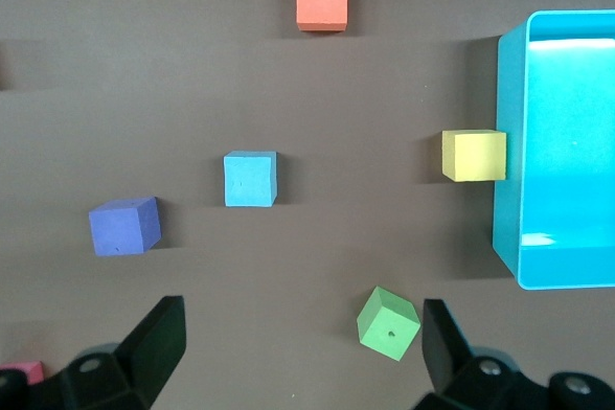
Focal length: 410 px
1. What is the distance between the camera and the resting block at pixel (x=388, y=323), in m? Format: JSON
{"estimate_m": 0.530}
2. vertical distance from gripper axis to the resting block at pixel (x=388, y=323) (tool frame), in m? Format: JSON Count up as positive.
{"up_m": -0.196}
3. The resting block at pixel (x=388, y=323), relative to the gripper: left side or right side? Format: JSON
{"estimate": "right"}
